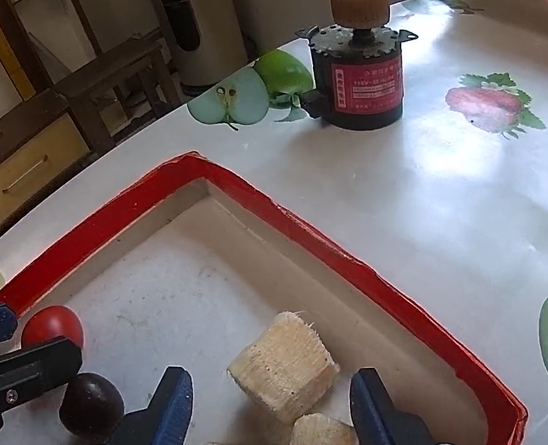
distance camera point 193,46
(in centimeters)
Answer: Close to 174.4 cm.
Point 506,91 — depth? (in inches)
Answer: Its depth is about 10.4 in.
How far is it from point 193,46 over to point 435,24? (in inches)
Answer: Straight line: 63.6 in.
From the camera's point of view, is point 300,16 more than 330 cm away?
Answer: Nope
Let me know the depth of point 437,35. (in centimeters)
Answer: Roughly 33.8 cm.
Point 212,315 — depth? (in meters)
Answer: Roughly 0.178 m.
